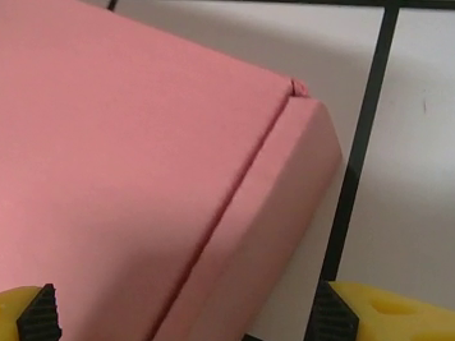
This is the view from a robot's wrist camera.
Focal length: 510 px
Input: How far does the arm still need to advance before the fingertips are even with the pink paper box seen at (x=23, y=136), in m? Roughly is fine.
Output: 0.05 m
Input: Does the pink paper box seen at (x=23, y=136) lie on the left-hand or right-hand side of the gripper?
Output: left
